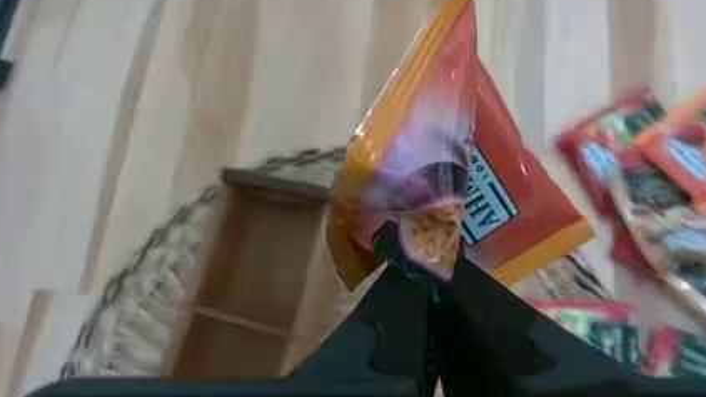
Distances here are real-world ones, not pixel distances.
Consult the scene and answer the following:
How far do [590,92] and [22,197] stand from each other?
1.414 feet

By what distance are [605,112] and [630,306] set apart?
129mm

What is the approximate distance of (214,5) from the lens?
44.5cm

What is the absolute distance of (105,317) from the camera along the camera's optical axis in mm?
383

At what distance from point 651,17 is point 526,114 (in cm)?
11.8

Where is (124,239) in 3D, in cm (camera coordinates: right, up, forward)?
(-16.5, -2.9, 40.1)

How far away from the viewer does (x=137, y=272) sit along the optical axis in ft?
1.276

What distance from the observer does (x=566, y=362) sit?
0.203ft

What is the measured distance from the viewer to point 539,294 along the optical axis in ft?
1.094

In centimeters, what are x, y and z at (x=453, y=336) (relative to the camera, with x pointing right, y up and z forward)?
(1.6, -2.1, 8.5)

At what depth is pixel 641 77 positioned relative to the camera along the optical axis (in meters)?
0.362

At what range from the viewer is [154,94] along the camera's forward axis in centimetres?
43.2

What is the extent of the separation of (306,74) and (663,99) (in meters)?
0.255

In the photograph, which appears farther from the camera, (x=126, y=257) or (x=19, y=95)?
(x=19, y=95)

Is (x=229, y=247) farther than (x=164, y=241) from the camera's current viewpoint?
No

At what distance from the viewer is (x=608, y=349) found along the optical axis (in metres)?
0.316

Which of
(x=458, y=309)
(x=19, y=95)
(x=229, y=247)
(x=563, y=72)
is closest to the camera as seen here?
(x=458, y=309)

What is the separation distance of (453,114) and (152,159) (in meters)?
0.359

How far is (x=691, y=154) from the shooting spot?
0.340 meters

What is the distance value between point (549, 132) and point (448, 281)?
0.305 m

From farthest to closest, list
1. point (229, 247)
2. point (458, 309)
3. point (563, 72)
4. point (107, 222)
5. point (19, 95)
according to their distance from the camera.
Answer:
point (19, 95) → point (107, 222) → point (563, 72) → point (229, 247) → point (458, 309)

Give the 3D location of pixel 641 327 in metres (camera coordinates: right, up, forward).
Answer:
(0.174, -0.078, 0.320)

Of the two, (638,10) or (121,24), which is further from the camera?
(121,24)
